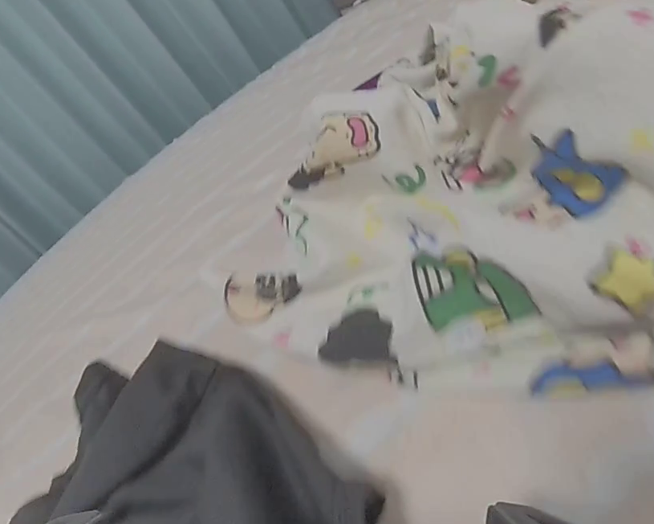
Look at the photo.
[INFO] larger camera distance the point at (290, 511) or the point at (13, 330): the point at (13, 330)
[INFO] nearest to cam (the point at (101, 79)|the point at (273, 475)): the point at (273, 475)
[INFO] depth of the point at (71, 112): 115.0 cm
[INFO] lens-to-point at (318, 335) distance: 18.6 cm
